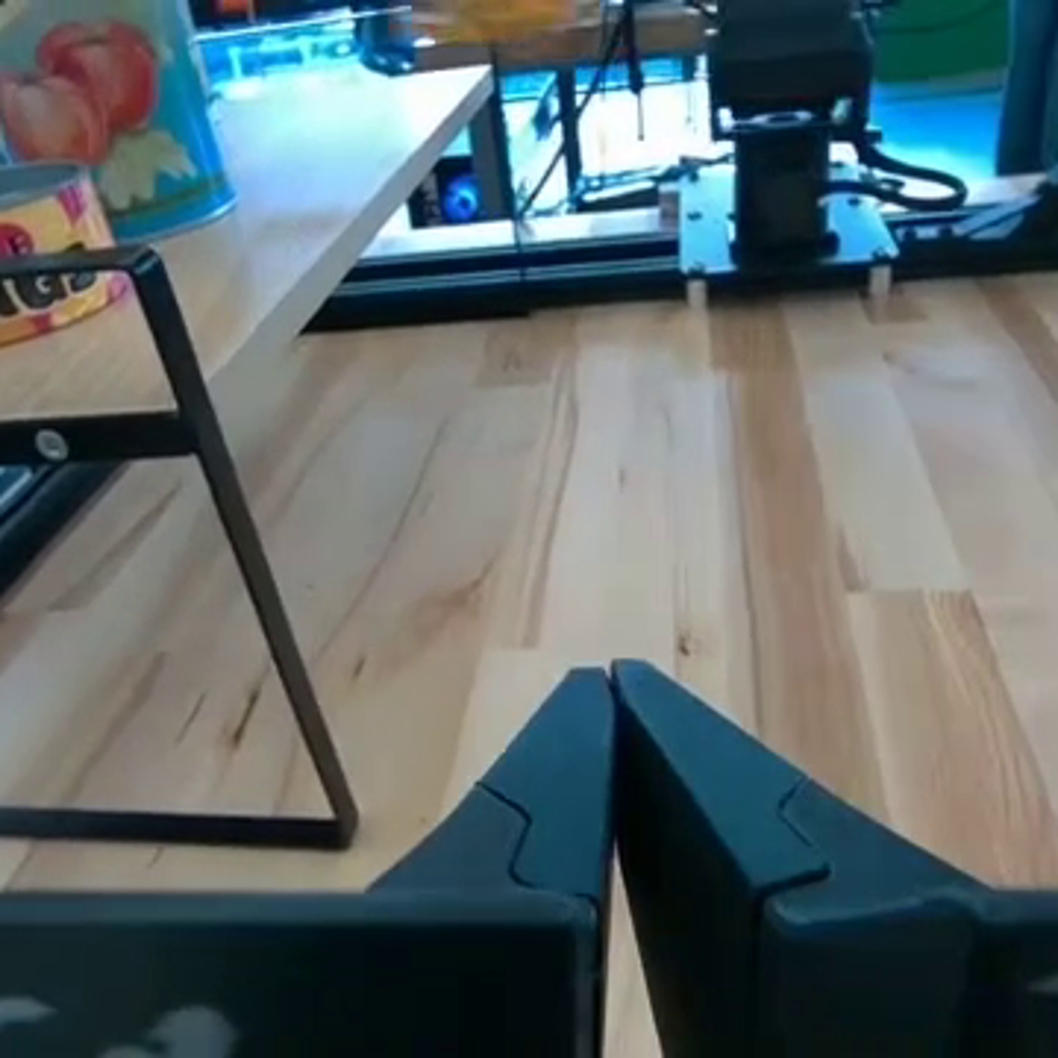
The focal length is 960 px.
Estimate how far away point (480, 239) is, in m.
0.672
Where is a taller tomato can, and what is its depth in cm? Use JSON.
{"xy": [89, 69], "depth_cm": 28.4}
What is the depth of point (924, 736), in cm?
28.9
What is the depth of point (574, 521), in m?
0.408
